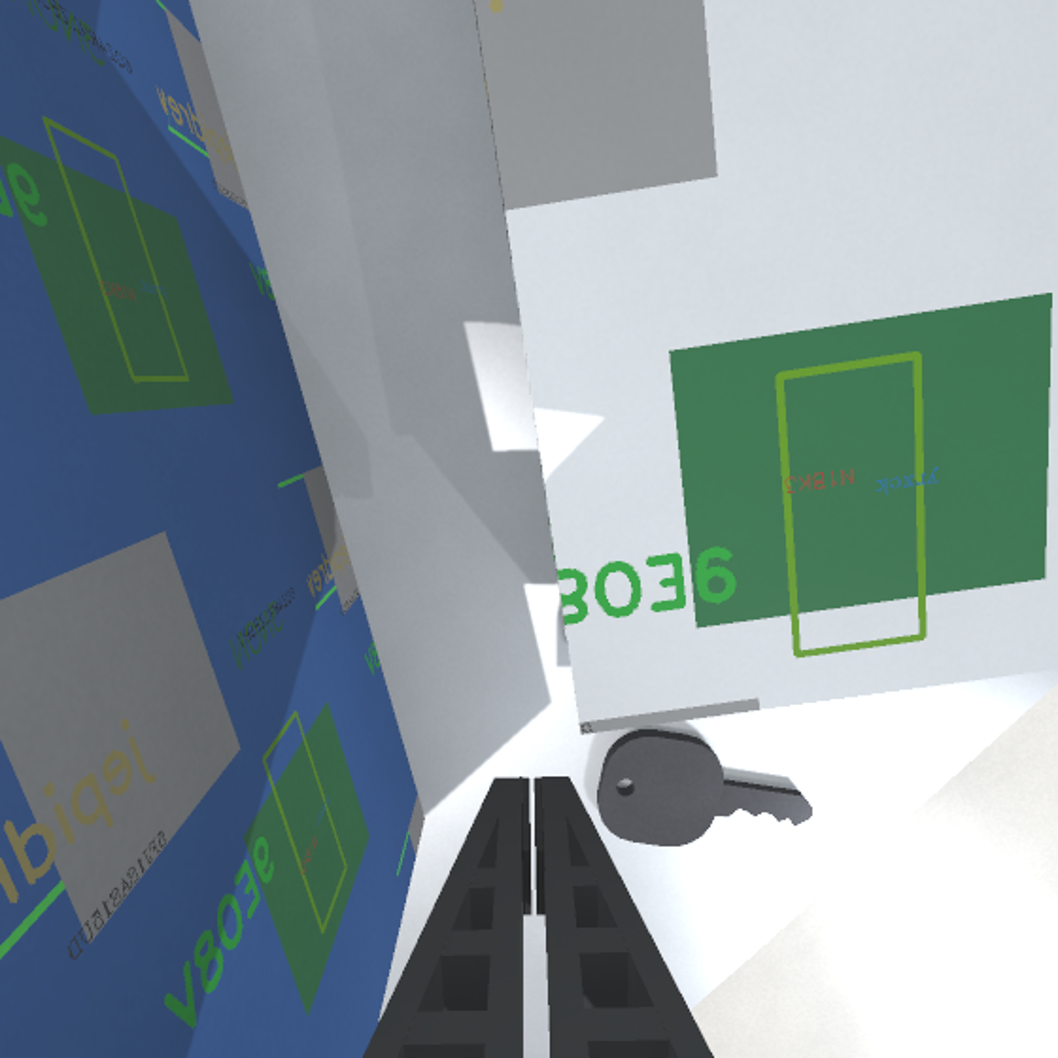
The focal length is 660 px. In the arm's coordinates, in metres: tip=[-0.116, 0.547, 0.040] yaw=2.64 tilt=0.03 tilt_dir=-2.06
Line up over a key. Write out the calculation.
Key: pixel (679, 790)
Where the gripper would land: (530, 691)
Gap right in the picture ≈ 0.030 m
Gap up in the picture ≈ -0.022 m
Picture right, in the arm's axes = (cos(yaw), sin(yaw)) = (cos(2.64), sin(2.64)) = (-0.877, 0.481)
Picture up, in the arm's axes = (-sin(yaw), cos(yaw)) = (-0.481, -0.877)
Move = gap right × picture right + gap up × picture up = 0.030 × (-0.877, 0.481) + (-0.022) × (-0.481, -0.877) = (-0.016, 0.034) m
Goal = tip + move = (-0.116, 0.547) + (-0.016, 0.034) = (-0.132, 0.581) m
Length of the move = √((-0.016)² + 0.034²) = 0.038 m
Lined up already (within 0.02 m)? 0.038 ≥ 0.02, so no
